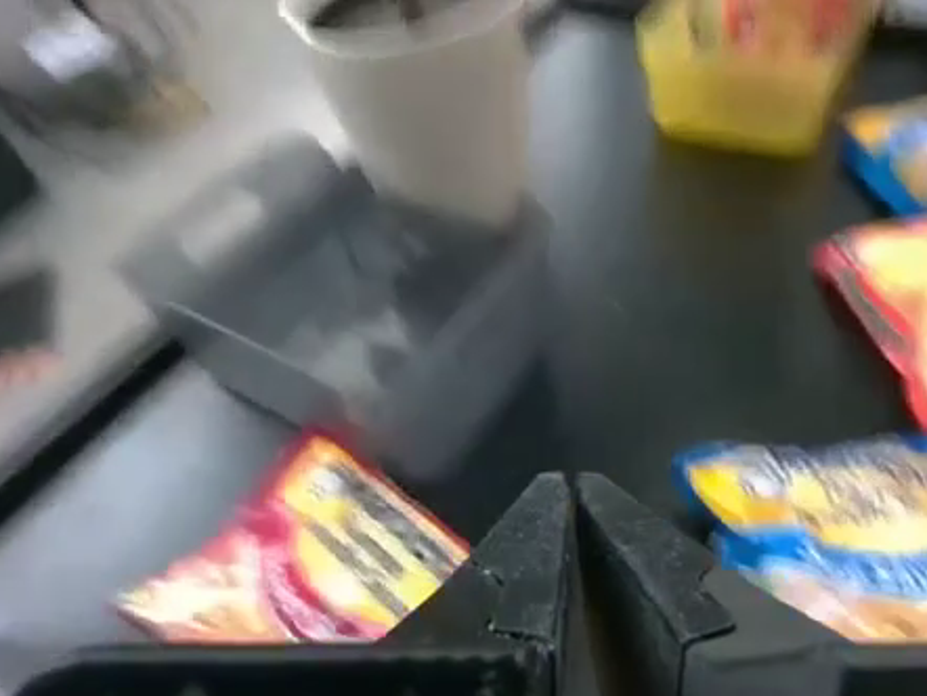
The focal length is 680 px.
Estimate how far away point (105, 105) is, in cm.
273.6
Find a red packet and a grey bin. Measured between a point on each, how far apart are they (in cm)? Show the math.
Red packet: pixel (332, 556), depth ≈ 26.1 cm
Grey bin: pixel (351, 307), depth ≈ 41.6 cm
Gap in the image plane ≈ 11.7 cm
Depth gap = 41.6 − 26.1 = 15.5 cm
Straight-line distance = √(gap in the image plane² + depth gap²) = √(11.7² + 15.5²) = 19.4 cm
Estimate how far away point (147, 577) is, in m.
0.317
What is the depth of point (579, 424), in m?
0.338
